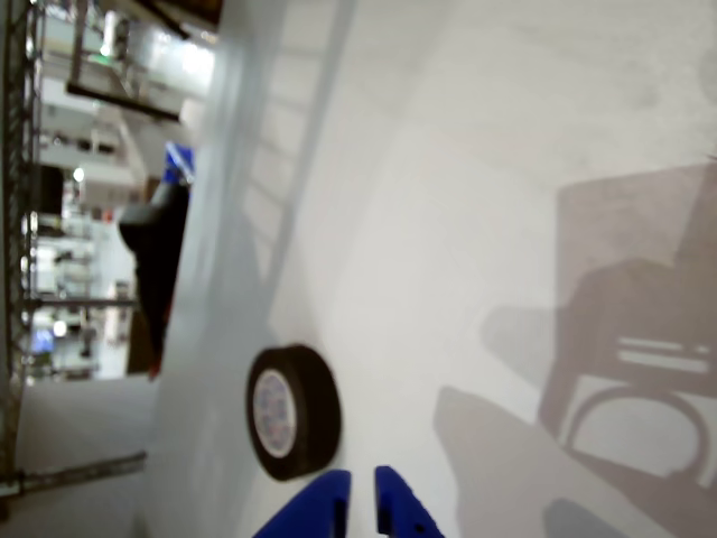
Input: Is pixel (536, 332) nearer than 20 centimetres to the camera or not?
Output: yes
Input: Please tell me the depth of pixel (289, 31) as seen from the camera. Use a full sentence.
Output: Pixel (289, 31) lies at roughly 24.8 centimetres from the camera.
Input: Which one is more in the foreground, pixel (640, 374) or pixel (500, 44)? Use a full sentence.
Output: Between pixel (640, 374) and pixel (500, 44), the one closer to the camera is pixel (640, 374).
Input: For this image, determine the depth of pixel (636, 183). Use a full sentence.
Output: Pixel (636, 183) has a depth from the camera of 9.2 centimetres.
Input: How far is pixel (467, 285) from me, looking through this camera? Use a full sentence.
Output: The range from the camera to pixel (467, 285) is 13.5 centimetres.
Input: What's the range from the camera to pixel (663, 98)? Use a full sentence.
Output: Pixel (663, 98) has a depth from the camera of 8.5 centimetres.
